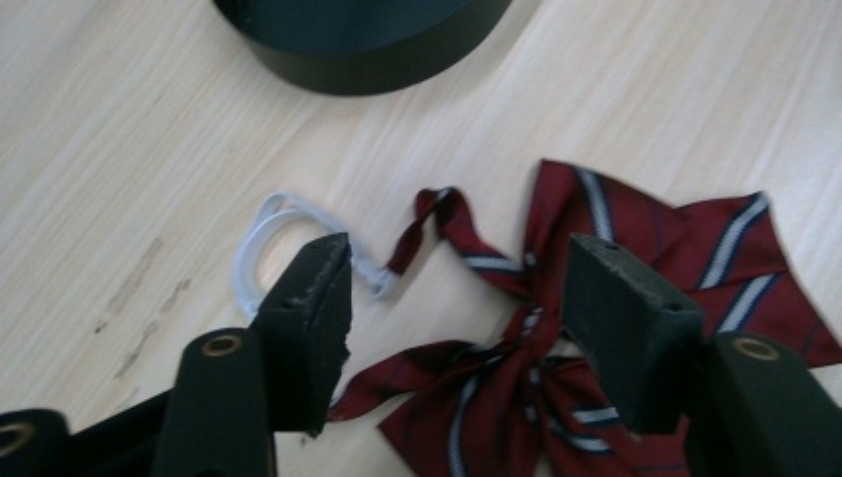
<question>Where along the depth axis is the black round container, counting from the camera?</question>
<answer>0.209m</answer>
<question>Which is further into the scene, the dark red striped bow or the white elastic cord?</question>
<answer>the white elastic cord</answer>
